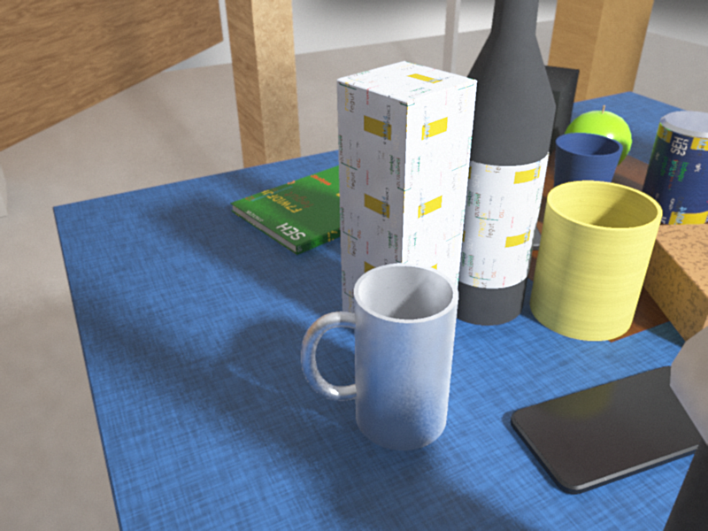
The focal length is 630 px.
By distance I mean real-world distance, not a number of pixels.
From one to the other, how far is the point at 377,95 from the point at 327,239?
27.2cm

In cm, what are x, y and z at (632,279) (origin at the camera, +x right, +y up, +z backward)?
(22.2, -1.1, -50.2)

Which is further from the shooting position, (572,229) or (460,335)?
(460,335)

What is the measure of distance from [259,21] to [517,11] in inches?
59.89

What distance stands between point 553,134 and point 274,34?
4.013 ft

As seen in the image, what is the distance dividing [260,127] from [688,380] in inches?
73.14

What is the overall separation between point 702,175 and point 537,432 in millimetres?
380

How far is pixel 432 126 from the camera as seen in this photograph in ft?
1.392

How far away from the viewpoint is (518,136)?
17.97 inches

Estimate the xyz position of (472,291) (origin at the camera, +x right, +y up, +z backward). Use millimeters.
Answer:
(100, -22, -534)

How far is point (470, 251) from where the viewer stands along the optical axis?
0.516 m

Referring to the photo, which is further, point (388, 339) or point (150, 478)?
point (150, 478)

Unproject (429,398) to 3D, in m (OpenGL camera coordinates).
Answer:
(0.050, -0.087, -0.413)

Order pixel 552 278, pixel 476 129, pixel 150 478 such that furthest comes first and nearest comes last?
pixel 552 278 → pixel 476 129 → pixel 150 478

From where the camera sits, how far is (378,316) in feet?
1.246

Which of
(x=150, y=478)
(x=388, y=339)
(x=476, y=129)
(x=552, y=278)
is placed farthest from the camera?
(x=552, y=278)

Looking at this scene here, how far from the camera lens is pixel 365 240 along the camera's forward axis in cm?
48.6

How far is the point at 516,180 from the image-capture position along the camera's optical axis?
476 millimetres

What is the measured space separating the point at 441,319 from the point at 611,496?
16.1cm

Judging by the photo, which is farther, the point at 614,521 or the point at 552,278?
the point at 552,278

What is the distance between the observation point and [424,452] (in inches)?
17.00

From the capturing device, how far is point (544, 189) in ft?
2.544

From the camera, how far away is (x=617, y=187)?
1.766 feet
